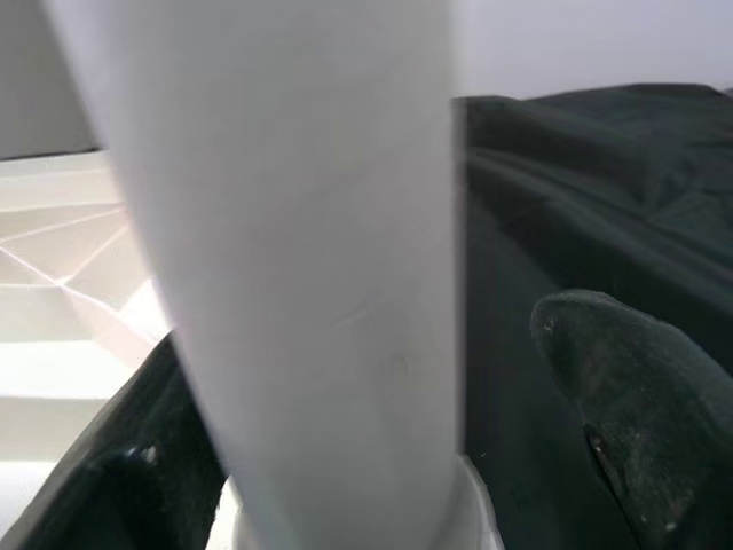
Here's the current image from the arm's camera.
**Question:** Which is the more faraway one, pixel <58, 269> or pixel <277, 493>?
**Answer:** pixel <58, 269>

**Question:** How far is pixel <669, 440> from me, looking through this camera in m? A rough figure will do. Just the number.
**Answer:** 0.06

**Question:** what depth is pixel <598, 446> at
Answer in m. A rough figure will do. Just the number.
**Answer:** 0.07

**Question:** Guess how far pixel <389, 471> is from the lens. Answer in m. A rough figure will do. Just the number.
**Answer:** 0.06

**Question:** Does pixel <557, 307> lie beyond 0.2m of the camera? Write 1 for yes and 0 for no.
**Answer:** 0

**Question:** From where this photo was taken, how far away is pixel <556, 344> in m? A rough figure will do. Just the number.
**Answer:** 0.08

